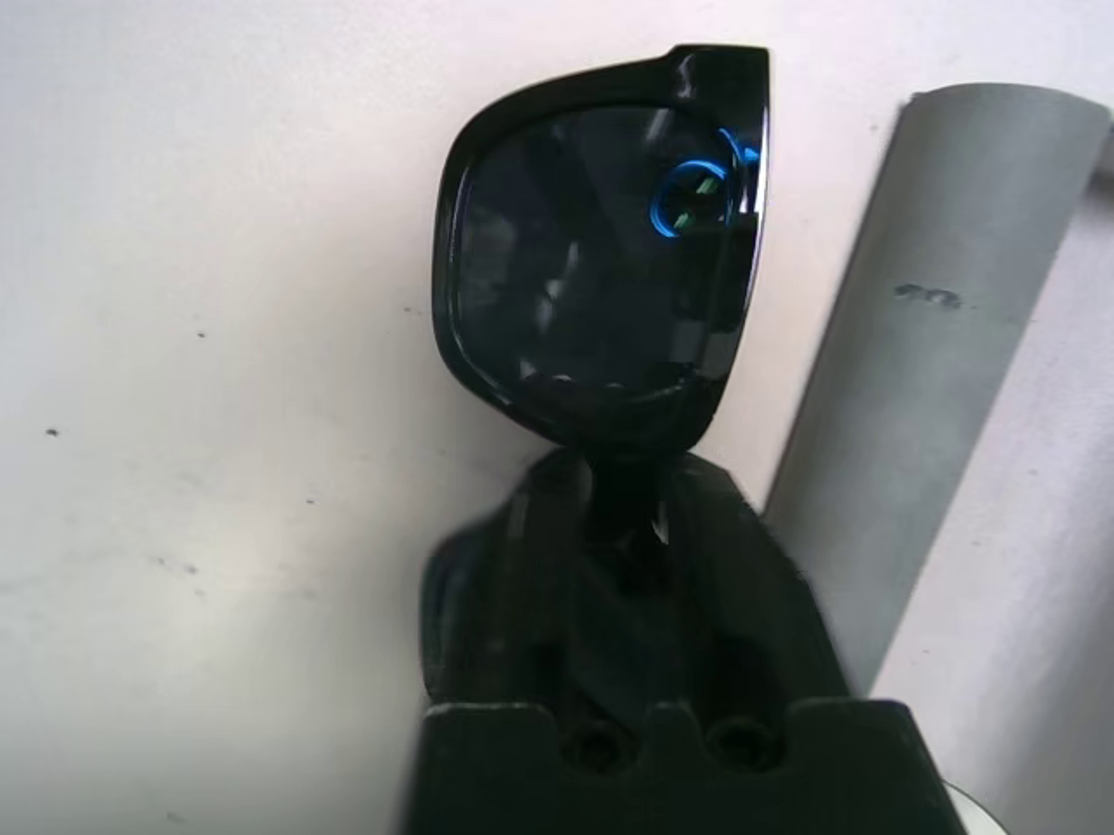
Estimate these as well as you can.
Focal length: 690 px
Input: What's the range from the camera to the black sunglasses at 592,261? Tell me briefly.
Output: Close to 11.2 centimetres.
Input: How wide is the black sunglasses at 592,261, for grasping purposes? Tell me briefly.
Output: I'd put it at 5.2 centimetres.
